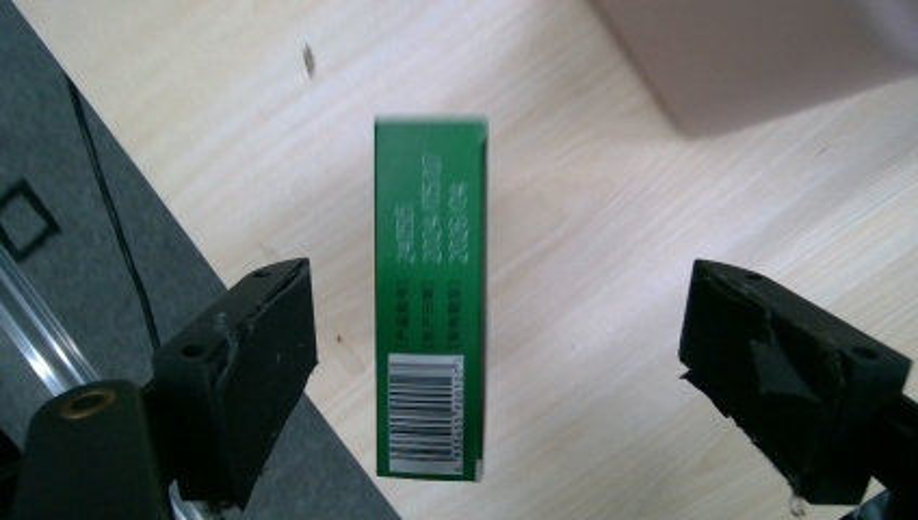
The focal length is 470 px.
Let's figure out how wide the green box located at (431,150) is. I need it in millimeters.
It measures about 27 mm.

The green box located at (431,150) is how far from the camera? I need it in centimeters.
Roughly 11.5 cm from the viewpoint.

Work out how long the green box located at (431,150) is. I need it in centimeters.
About 9.1 cm, I think.

